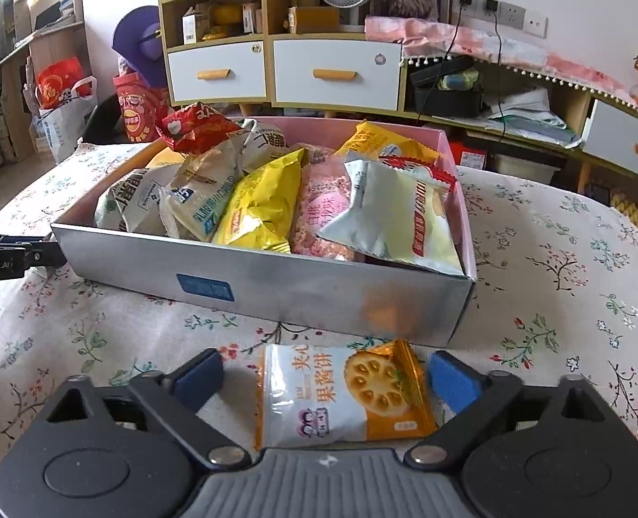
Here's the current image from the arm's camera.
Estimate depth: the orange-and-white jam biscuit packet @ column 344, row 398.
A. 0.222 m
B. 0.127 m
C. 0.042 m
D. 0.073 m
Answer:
B. 0.127 m
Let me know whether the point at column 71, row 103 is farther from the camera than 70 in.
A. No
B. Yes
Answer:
A. No
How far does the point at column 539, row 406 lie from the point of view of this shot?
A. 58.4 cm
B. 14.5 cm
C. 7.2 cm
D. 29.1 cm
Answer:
C. 7.2 cm
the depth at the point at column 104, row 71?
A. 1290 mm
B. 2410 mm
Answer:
A. 1290 mm
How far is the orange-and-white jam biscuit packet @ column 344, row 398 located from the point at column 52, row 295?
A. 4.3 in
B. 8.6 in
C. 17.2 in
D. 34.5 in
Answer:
B. 8.6 in
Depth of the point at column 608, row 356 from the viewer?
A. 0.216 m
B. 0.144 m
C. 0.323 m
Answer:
B. 0.144 m
